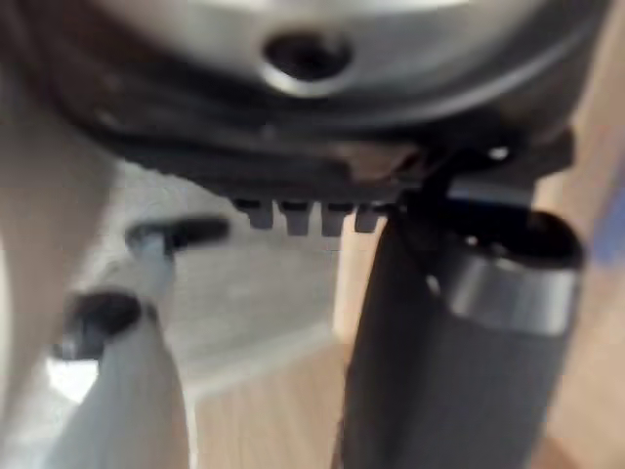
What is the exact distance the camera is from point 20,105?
0.219ft

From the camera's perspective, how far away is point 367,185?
0.06 metres

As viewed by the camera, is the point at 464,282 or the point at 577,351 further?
the point at 577,351

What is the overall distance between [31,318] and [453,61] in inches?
5.48

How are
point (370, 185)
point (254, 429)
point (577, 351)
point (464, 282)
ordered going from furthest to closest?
point (254, 429) → point (577, 351) → point (370, 185) → point (464, 282)

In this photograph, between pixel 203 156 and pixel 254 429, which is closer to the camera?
pixel 203 156

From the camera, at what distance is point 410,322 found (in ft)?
0.14

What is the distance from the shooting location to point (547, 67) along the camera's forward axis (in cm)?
3.9

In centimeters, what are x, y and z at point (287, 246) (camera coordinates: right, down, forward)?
(-9.0, -1.4, 71.5)

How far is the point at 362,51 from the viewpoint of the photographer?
0.04 meters

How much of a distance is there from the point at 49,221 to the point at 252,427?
0.82 m

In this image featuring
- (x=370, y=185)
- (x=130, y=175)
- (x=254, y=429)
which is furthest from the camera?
(x=254, y=429)

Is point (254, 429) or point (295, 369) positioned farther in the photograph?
point (295, 369)

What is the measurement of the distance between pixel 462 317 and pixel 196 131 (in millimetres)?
49

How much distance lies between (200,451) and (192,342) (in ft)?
0.86

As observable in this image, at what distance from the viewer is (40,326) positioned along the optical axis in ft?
0.34

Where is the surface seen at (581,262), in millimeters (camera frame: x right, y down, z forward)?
(31, 1, 34)

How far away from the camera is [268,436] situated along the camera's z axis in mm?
738

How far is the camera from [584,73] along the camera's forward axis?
1.65 inches

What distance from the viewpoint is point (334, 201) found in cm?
7.8

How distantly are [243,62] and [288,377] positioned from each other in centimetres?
93.0

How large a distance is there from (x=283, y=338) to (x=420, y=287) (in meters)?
0.88

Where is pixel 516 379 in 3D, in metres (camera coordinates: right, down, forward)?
(0.025, 0.017, 0.038)
